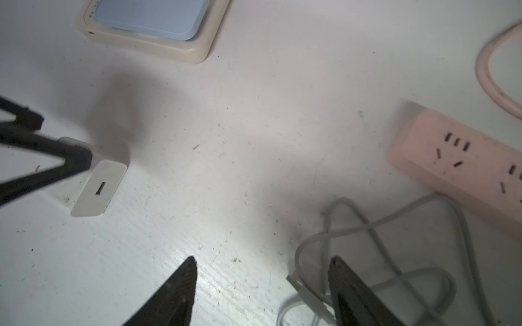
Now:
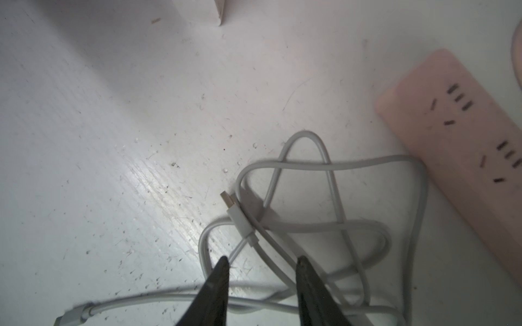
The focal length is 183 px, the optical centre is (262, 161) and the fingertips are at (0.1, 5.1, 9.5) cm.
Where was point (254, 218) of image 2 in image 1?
[319, 292]
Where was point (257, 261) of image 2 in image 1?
out of view
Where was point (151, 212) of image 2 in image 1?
[226, 311]
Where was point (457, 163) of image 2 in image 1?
[483, 197]
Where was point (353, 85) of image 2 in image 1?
[363, 148]
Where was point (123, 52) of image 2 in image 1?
[176, 178]
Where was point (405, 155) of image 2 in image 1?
[431, 194]
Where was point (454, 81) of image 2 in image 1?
[447, 130]
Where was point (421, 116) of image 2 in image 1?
[432, 165]
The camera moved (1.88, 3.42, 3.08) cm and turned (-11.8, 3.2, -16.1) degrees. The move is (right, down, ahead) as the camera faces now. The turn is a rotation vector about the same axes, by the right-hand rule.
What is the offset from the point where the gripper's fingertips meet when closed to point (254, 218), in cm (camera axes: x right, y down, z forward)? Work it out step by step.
Same point in image 1: (319, 292)
Lens distortion: small, but non-square pixels can throw off triangulation
Depth by eye ≈ 13.8 cm
Right of the camera ≈ -0.6 cm
Down from the camera ≈ 4.1 cm
Offset = (right, down, depth) - fingertips = (-0.6, 4.1, 13.8) - (0.1, 5.1, 9.5) = (-0.7, -1.0, 4.3) cm
Would closing now pinch that exact spot? no
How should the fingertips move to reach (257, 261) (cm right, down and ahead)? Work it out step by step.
Same point in image 1: out of view, so can't triangulate
Depth by eye ≈ 13.8 cm
Right of the camera ≈ -0.3 cm
Down from the camera ≈ 7.1 cm
Offset = (right, down, depth) - fingertips = (-0.3, 7.1, 13.8) - (0.1, 5.1, 9.5) = (-0.4, 2.0, 4.3) cm
Would closing now pinch that exact spot? no
